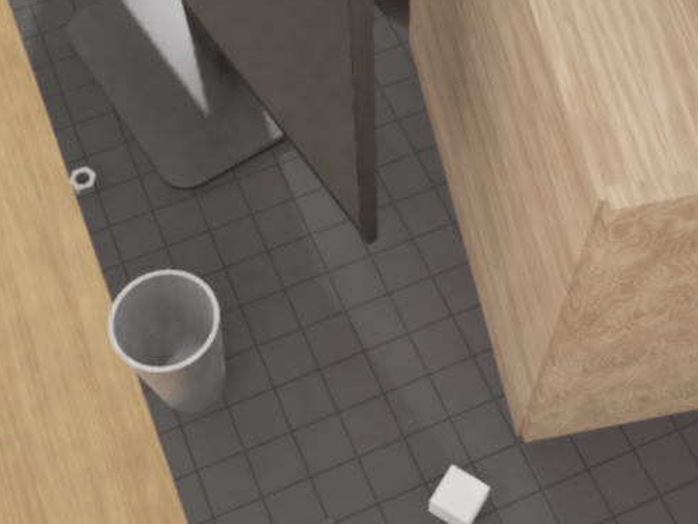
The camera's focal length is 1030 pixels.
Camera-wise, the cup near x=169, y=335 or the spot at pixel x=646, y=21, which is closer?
spot at pixel x=646, y=21
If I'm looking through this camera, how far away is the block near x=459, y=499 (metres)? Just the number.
0.683
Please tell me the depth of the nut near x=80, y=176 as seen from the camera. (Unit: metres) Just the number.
0.839
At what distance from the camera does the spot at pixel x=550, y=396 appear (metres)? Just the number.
0.649
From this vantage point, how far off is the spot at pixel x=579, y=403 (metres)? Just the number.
0.673
